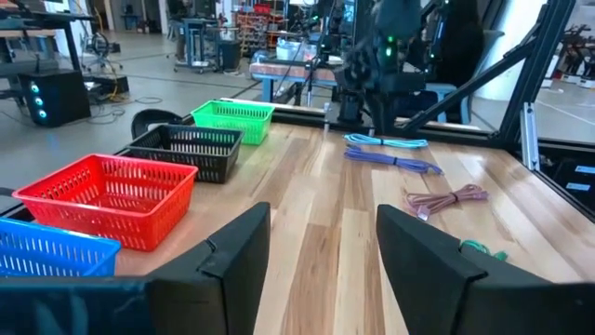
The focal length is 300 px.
How far must you still advance to be level with the red basket at pixel (116, 198)? 26.6 cm
Robot, how far forward along the gripper's pointing direction is the blue basket at pixel (44, 250) from your fingertips? 12.6 cm
How big a vertical shift, in the gripper's own frame, aims the gripper at the blue basket at pixel (44, 250)? Down: 10.1 cm
Before grasping the red basket at pixel (116, 198), does the gripper need to go left? (Y/N) Y
what sideways move puts the gripper in line with the blue basket at pixel (44, 250)? Left: 23.6 cm
